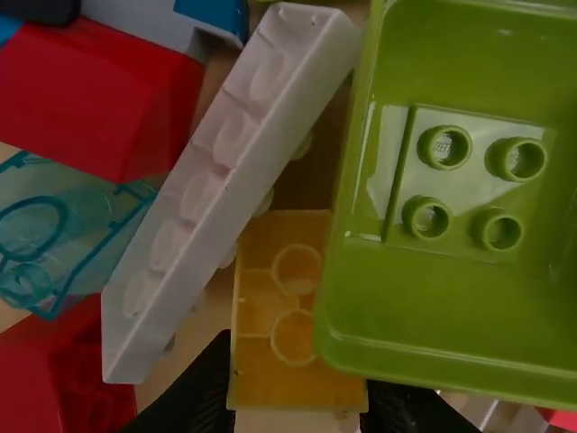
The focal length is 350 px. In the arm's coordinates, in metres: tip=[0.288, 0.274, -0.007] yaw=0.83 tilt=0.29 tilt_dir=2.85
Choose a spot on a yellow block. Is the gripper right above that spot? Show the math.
Yellow block: at (280, 388)
Going straight down, the gripper lands at: (298, 347)
Gap right in the image ~ -0.002 m
Gap up in the image ~ -0.001 m
Image right, in the arm's axes = (cos(yaw), sin(yaw)) = (cos(0.83), sin(0.83)) = (0.675, 0.738)
Image up, in the arm's axes = (-sin(yaw), cos(yaw)) = (-0.738, 0.675)
Move = gap right * image right + gap up * image up = -0.002 * (0.675, 0.738) + (-0.001) * (-0.738, 0.675) = (-0.001, -0.002) m
Target = tip + move = (0.288, 0.274) + (-0.001, -0.002) = (0.287, 0.272) m
Distance to move = sqrt((-0.001)**2 + (-0.002)**2) = 0.002 m
Lined up (within 0.02 m)? 0.002 < 0.02, so yes
